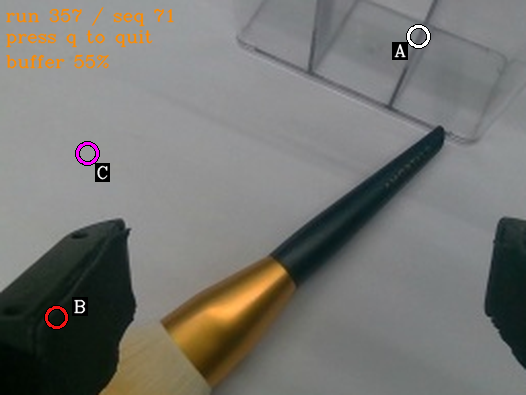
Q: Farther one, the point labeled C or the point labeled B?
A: The point labeled C
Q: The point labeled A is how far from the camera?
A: 16.5 cm
